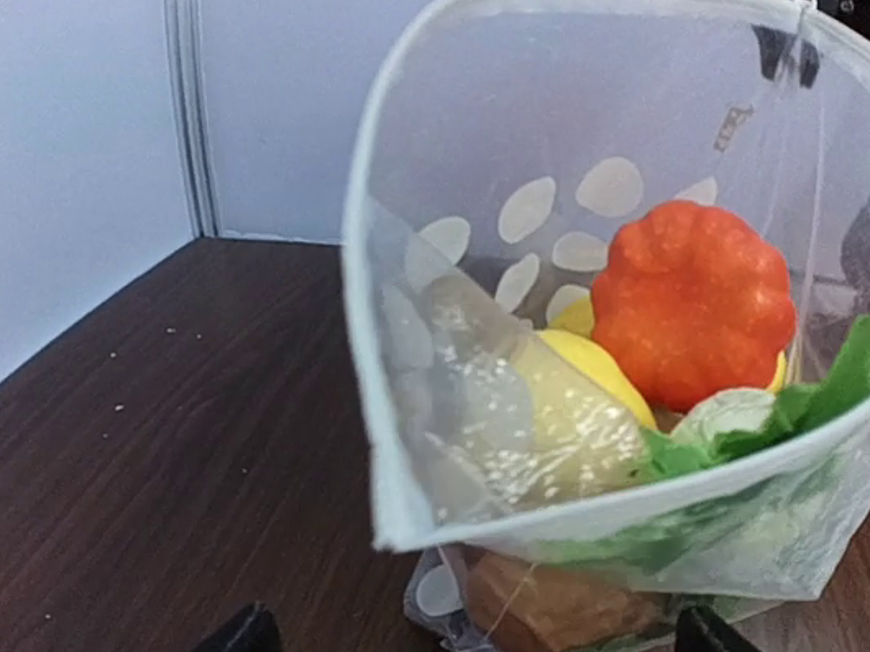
Q: Sideways and up-down adjustment to point the claw at the food at 693,306 in centimetres? Answer in JSON. Count right and down as positive.
A: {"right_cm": 7.3, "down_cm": -2.9}
Q: gripper pushed 20 centimeters where it points... still short of the food at 693,306? Answer in JSON.
A: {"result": false}
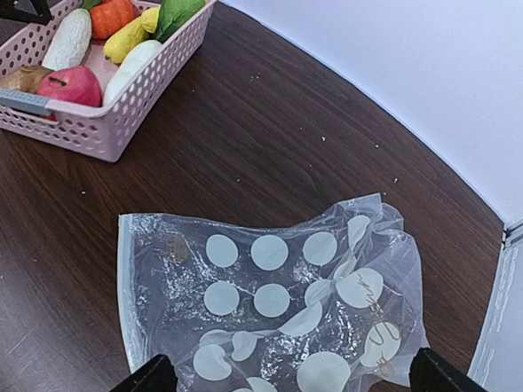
Q: Sideways and up-down adjustment to point the claw at the red apple at 74,84 in centimetres? Answer in JSON. Use signs: + is right and down.
A: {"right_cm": -22.2, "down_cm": -11.1}
Q: gripper pushed 30 centimeters where it points... still short of the red apple at 74,84? Answer in JSON.
A: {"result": false}
